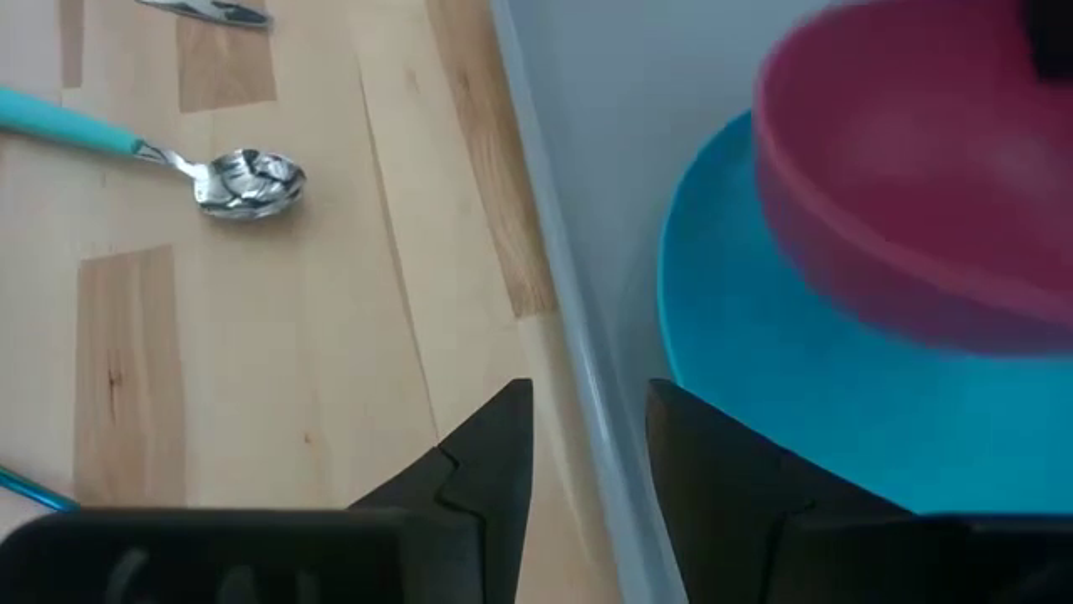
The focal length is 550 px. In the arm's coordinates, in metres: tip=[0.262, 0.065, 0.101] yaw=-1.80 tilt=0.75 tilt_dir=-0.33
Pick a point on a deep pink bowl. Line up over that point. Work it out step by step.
Deep pink bowl: at (914, 128)
Spot straight below the gripper: (537, 465)
Gap right in the picture ~ 0.138 m
Gap up in the picture ~ 0.120 m
Picture right, in the arm's axes = (cos(yaw), sin(yaw)) = (cos(-1.80), sin(-1.80)) = (-0.227, -0.974)
Picture up, in the arm's axes = (-sin(yaw), cos(yaw)) = (0.974, -0.227)
Move = gap right * picture right + gap up * picture up = 0.138 * (-0.227, -0.974) + 0.120 * (0.974, -0.227) = (0.086, -0.162) m
Goal = tip + move = (0.262, 0.065) + (0.086, -0.162) = (0.348, -0.097) m
Distance to move = sqrt(0.086**2 + (-0.162)**2) = 0.183 m
Lined up already (within 0.02 m)? 0.183 >= 0.02, so no
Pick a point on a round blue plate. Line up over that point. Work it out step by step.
Round blue plate: at (936, 425)
Spot straight below the gripper: (537, 465)
Gap right in the picture ~ 0.169 m
Gap up in the picture ~ 0.018 m
Picture right, in the arm's axes = (cos(yaw), sin(yaw)) = (cos(-1.80), sin(-1.80)) = (-0.227, -0.974)
Picture up, in the arm's axes = (-sin(yaw), cos(yaw)) = (0.974, -0.227)
Move = gap right * picture right + gap up * picture up = 0.169 * (-0.227, -0.974) + 0.018 * (0.974, -0.227) = (-0.021, -0.169) m
Goal = tip + move = (0.262, 0.065) + (-0.021, -0.169) = (0.241, -0.104) m
Distance to move = sqrt((-0.021)**2 + (-0.169)**2) = 0.170 m
Lined up already (within 0.02 m)? 0.170 >= 0.02, so no
